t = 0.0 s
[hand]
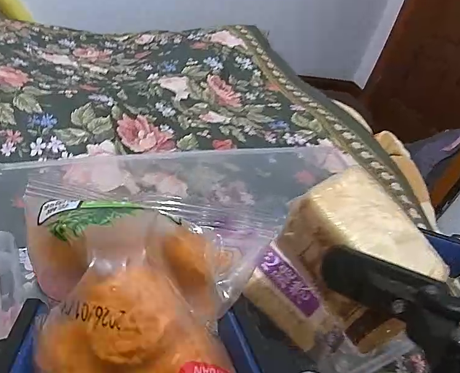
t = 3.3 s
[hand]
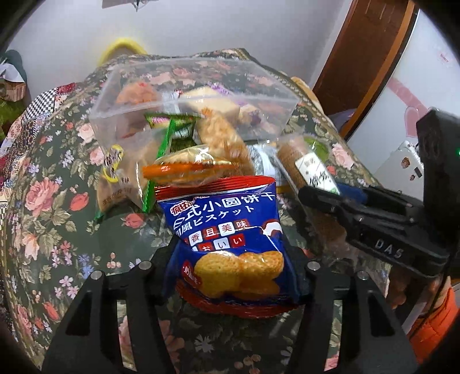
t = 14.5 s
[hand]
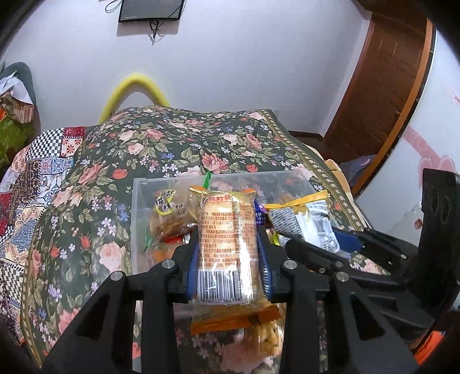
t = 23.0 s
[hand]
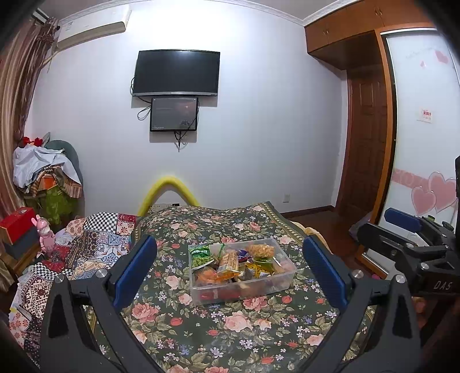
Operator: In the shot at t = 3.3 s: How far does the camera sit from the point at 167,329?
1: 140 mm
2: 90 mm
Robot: 2
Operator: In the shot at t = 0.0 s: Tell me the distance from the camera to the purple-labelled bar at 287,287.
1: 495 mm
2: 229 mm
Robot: 2
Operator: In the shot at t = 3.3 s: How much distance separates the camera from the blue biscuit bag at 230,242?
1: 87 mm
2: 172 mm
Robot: 1
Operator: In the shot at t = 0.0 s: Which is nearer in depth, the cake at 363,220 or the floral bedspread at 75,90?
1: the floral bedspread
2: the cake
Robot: 2
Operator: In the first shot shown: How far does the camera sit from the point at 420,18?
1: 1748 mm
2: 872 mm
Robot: 1
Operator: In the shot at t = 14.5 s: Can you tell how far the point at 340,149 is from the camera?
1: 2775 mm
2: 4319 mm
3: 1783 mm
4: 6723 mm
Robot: 3
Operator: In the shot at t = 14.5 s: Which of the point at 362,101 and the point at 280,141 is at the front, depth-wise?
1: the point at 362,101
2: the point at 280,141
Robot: 2
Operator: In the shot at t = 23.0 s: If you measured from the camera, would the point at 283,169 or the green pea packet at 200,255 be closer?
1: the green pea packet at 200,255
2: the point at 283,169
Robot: 1
